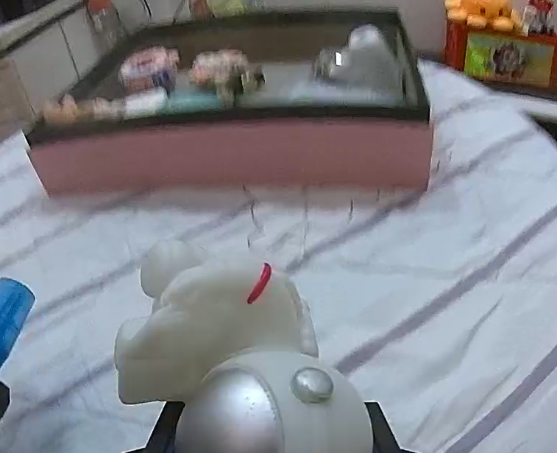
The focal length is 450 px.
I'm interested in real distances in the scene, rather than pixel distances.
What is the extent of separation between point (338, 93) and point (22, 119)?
112.7 cm

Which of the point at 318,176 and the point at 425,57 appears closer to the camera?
the point at 318,176

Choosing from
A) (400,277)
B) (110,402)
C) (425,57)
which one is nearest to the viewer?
(110,402)

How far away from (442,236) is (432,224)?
1.1cm

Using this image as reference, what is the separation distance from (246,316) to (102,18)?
1.50 metres

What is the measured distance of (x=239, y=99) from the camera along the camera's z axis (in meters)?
0.39

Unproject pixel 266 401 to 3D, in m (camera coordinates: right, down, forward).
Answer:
(-0.002, 0.034, 0.083)

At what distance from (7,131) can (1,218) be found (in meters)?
1.05

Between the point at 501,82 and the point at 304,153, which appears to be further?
the point at 501,82

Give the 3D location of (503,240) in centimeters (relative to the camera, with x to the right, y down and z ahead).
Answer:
(12.7, 0.4, 23.6)

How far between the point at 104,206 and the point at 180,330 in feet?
0.73

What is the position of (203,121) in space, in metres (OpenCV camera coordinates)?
(-0.046, -0.065, 0.274)

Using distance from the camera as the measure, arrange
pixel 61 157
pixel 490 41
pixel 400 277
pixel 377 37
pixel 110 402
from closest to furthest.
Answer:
1. pixel 110 402
2. pixel 400 277
3. pixel 61 157
4. pixel 377 37
5. pixel 490 41

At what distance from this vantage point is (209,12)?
1.24 m

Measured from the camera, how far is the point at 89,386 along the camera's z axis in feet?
0.63

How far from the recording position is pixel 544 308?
19.8cm

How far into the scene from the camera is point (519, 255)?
0.23 meters

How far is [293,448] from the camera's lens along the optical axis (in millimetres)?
78

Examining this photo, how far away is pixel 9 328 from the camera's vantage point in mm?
162

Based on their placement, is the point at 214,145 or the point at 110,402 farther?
the point at 214,145

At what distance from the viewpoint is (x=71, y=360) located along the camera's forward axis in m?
0.20

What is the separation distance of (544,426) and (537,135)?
0.822ft

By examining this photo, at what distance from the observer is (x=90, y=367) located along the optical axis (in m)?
0.20
